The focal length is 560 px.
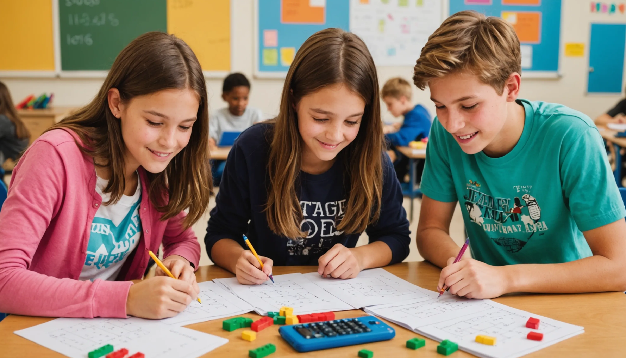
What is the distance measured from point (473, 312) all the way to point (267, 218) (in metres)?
0.59

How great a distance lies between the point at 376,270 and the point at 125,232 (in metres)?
0.60

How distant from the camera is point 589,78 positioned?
5.95 m

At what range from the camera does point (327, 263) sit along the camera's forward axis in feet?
4.09

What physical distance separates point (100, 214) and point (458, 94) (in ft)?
2.76

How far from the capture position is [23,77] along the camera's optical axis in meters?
5.32

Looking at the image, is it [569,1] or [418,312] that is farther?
[569,1]

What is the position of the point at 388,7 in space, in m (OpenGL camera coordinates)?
(0.77, 1.73, -5.61)

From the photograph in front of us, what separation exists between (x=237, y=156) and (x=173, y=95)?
11.6 inches

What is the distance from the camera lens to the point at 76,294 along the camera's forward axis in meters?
1.00

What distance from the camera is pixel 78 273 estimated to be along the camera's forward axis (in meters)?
1.23

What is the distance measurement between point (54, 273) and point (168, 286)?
35 centimetres

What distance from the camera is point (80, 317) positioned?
3.24 ft

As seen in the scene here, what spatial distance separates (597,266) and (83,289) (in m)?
1.02

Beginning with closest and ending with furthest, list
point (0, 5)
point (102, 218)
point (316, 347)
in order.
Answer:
point (316, 347) → point (102, 218) → point (0, 5)

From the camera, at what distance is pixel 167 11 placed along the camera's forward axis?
209 inches

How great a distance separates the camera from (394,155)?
467 centimetres

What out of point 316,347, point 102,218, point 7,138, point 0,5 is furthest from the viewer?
point 0,5

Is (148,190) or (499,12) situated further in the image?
(499,12)

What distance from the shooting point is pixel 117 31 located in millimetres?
5309

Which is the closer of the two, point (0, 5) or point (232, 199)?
point (232, 199)

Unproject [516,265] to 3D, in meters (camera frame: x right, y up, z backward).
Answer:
(0.43, -0.18, -1.17)

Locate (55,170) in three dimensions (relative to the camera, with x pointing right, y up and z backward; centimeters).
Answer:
(-52, 2, -112)
